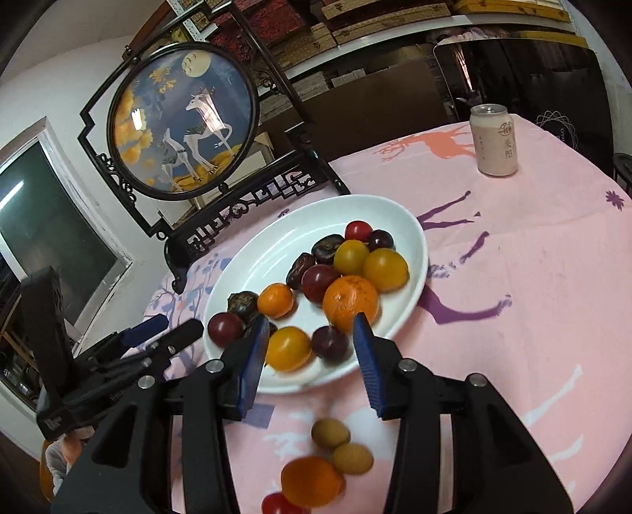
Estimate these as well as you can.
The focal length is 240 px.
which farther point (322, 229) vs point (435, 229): point (322, 229)
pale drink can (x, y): (494, 138)
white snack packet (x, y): not in frame
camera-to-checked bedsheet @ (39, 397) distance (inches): can't see any checked bedsheet
